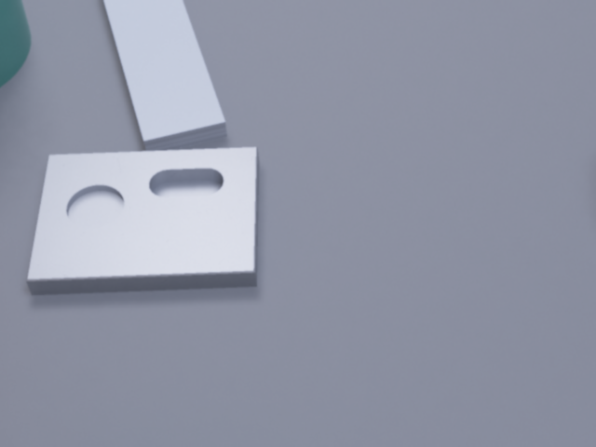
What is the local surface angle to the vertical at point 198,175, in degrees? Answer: 1
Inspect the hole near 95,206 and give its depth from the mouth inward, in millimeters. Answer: 3
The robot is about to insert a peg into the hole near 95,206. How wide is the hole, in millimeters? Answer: 20
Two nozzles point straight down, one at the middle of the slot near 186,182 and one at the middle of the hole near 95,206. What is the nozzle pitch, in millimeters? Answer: 32
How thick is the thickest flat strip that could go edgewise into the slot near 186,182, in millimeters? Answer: 13
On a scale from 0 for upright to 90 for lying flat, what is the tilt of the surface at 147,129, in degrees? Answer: 89
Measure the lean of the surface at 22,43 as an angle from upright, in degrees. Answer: 1
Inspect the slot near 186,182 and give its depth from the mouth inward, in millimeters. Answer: 7
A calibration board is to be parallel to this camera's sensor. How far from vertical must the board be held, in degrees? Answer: 50
